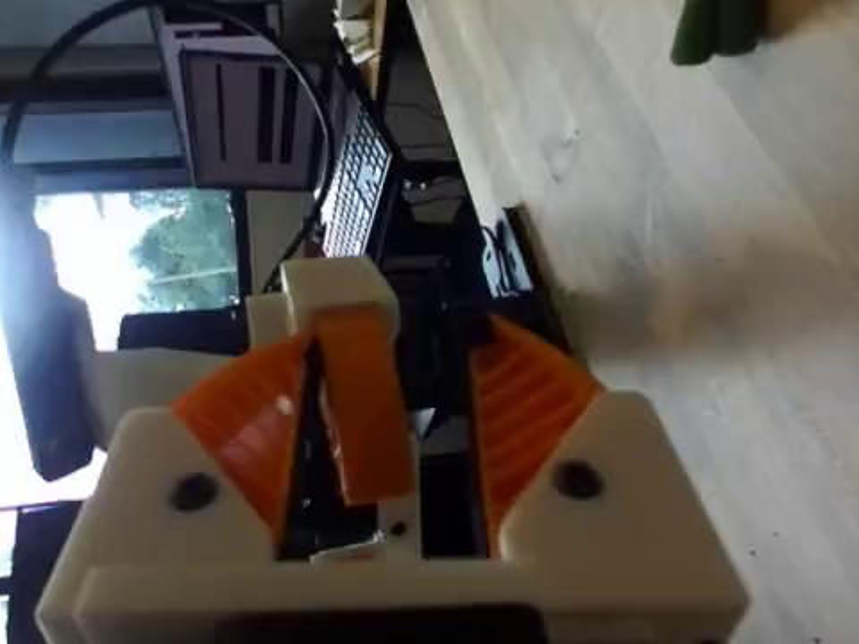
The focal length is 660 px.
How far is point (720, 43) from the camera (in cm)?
25.0
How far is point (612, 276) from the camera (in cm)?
36.9
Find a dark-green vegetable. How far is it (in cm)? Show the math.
Pixel: (714, 27)
Endpoints: (675, 33), (770, 33)
Size in the image = 770 − 675 = 95 px
Actual size ≈ 3.5 cm
Depth = focal length × actual size / size in the image = 660 × 3.5 / 95 = 24.3 cm
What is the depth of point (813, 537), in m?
0.24
